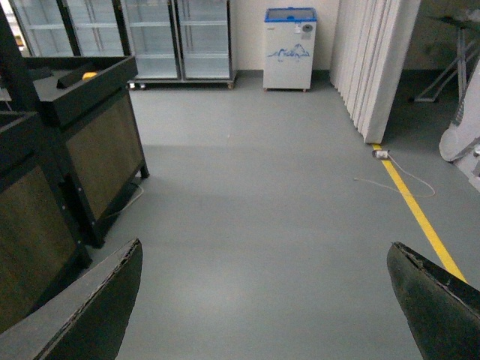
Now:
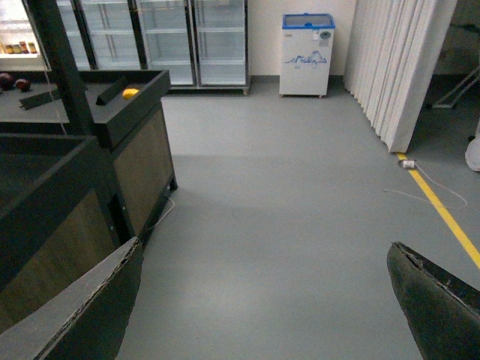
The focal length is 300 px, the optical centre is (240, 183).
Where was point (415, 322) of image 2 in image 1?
on the gripper
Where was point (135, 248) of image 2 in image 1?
on the gripper
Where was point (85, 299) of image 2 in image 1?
on the gripper
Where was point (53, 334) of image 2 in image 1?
on the gripper
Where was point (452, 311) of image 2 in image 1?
on the gripper
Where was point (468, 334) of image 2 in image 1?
on the gripper
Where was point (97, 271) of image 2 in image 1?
on the gripper
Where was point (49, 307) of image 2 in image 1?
on the gripper
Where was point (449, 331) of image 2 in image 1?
on the gripper
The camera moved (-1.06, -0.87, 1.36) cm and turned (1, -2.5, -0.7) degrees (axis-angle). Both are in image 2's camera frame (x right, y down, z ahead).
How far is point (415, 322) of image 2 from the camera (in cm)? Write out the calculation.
Match in image 1: it moves with the camera, so can't triangulate
Depth by eye ≈ 8.6 cm
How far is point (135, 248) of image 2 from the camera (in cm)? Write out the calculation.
Match in image 1: it moves with the camera, so can't triangulate
Depth by eye ≈ 9.2 cm
